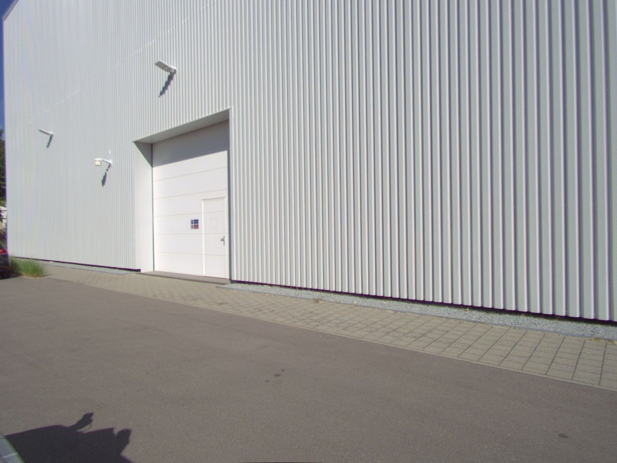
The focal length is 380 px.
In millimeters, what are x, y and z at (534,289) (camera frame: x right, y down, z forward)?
(3155, 797, 5619)

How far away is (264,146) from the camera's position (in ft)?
29.1

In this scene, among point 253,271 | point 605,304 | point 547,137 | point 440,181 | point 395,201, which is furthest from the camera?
point 253,271

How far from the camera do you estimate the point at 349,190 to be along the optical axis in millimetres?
7474

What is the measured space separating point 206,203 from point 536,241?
8.43m

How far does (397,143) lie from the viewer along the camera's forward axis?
6.83m

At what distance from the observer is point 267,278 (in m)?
8.82

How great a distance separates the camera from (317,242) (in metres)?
7.92

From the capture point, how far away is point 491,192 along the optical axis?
589cm

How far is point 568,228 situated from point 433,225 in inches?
71.0

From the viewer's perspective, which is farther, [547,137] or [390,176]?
[390,176]

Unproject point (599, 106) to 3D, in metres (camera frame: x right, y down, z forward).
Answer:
(3.70, -1.56, 5.16)

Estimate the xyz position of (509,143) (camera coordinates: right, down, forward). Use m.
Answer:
(2.91, -1.24, 5.78)

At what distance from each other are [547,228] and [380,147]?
2869 millimetres

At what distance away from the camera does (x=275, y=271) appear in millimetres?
8661

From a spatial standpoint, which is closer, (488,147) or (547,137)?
(547,137)

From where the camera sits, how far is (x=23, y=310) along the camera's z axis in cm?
727

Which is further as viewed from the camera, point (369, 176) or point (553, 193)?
point (369, 176)

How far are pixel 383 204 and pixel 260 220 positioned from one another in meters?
3.14

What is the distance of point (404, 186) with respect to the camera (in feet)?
22.1

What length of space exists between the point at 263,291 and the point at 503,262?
4704 mm

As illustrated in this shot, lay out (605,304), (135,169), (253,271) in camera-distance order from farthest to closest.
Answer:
(135,169), (253,271), (605,304)

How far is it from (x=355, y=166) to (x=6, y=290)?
31.5 ft
